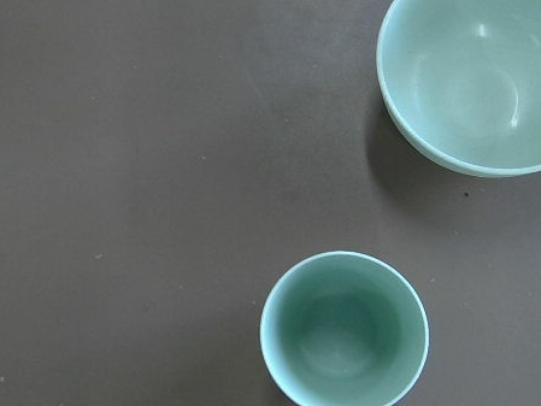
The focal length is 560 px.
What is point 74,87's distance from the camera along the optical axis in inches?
15.22

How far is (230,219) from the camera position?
1.168 ft

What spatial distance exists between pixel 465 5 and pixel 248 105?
149 mm

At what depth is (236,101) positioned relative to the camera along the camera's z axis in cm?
37.4

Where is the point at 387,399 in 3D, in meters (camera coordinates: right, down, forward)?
(0.053, 0.089, 0.249)

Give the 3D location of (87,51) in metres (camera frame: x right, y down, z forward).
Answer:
(-0.125, -0.104, 0.392)

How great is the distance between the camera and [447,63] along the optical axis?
13.89 inches

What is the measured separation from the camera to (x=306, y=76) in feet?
1.224

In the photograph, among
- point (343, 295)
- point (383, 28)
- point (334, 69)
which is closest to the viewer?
point (383, 28)

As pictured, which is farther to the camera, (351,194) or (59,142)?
(59,142)

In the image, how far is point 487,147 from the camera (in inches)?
13.41

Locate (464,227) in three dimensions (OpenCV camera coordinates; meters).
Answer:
(0.121, 0.015, 0.341)

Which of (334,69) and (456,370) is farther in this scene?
(334,69)

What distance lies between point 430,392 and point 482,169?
134 mm

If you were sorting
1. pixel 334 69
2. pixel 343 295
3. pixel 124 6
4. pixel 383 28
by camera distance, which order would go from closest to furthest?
pixel 383 28 < pixel 343 295 < pixel 334 69 < pixel 124 6

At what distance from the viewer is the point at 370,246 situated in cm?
34.4

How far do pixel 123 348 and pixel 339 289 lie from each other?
13.7 centimetres

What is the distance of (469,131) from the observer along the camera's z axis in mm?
346

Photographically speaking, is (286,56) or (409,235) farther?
(286,56)

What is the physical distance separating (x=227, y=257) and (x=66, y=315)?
0.106 metres

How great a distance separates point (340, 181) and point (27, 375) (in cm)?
22.9

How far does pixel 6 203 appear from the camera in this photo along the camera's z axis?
372 millimetres

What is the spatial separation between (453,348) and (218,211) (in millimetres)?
167
